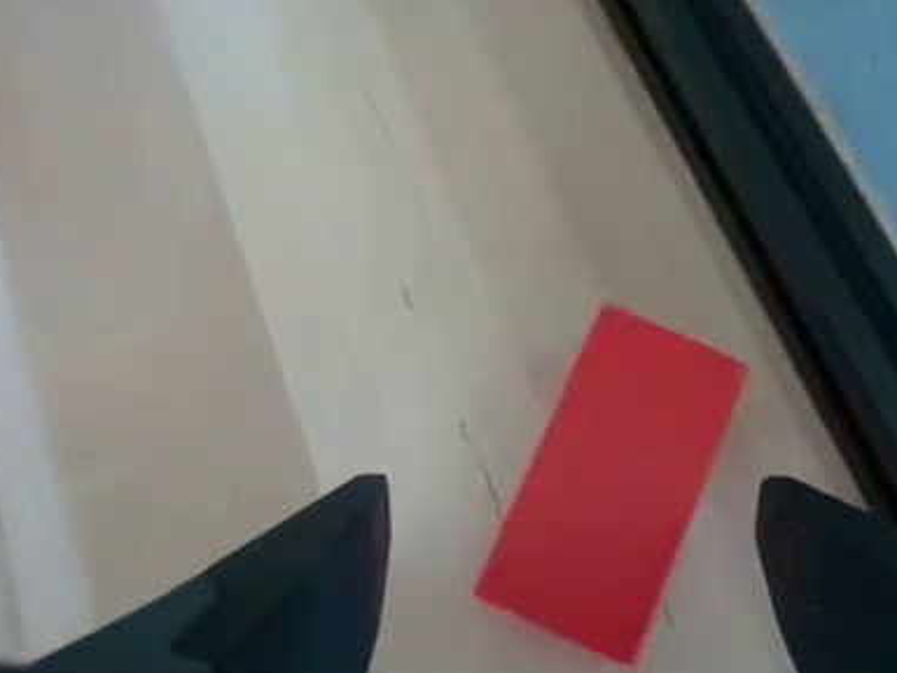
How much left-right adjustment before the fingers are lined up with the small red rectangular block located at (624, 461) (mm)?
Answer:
Should be 11 mm right.
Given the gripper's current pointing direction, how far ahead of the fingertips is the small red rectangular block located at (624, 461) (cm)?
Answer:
About 2.4 cm.
